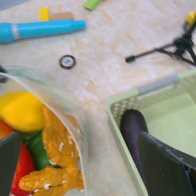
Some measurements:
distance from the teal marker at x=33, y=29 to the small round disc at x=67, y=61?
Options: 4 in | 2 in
4 in
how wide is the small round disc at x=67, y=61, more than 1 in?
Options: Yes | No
Yes
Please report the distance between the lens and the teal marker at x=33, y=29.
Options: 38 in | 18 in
18 in
